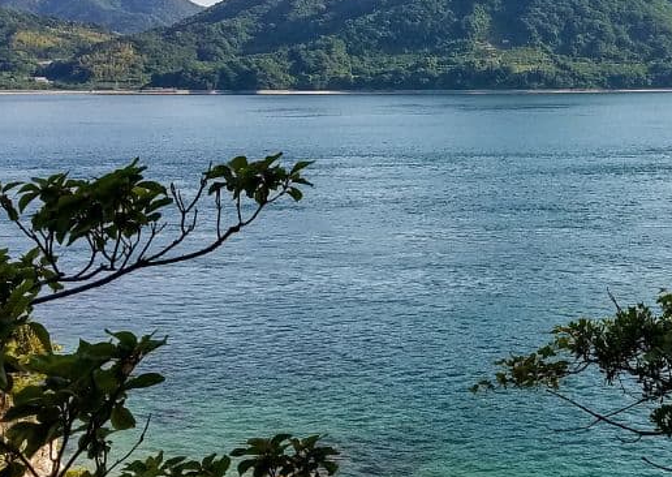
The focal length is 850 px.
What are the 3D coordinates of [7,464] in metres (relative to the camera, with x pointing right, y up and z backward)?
(-1.11, -0.78, -3.36)

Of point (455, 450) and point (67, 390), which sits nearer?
point (67, 390)

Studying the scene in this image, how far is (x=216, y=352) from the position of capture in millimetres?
33727

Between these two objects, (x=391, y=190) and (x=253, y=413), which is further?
(x=391, y=190)

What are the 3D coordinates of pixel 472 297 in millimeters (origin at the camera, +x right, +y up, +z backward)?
(6028, -2610, -37506)

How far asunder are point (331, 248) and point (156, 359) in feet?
59.8

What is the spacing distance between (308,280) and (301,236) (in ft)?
36.6

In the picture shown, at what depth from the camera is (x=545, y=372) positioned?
7108 mm

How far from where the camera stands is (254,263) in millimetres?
48261

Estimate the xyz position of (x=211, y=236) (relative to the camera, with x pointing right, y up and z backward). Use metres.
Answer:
(-7.04, 0.23, -53.24)

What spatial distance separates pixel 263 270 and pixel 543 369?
131 ft

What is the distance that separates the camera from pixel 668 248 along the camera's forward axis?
137 ft

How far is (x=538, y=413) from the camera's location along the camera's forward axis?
87.1ft

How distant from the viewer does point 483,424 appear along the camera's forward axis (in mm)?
25666

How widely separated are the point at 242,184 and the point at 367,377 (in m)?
26.2

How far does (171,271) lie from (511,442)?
27501mm

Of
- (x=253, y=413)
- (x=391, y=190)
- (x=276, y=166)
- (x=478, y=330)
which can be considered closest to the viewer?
(x=276, y=166)

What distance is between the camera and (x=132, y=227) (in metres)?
3.77

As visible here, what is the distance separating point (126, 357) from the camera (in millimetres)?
3197

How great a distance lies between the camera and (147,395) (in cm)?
3044

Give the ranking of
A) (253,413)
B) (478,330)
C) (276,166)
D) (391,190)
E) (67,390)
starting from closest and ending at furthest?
1. (67,390)
2. (276,166)
3. (253,413)
4. (478,330)
5. (391,190)

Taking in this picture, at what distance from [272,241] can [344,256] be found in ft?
25.0

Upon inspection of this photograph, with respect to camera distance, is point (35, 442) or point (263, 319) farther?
point (263, 319)
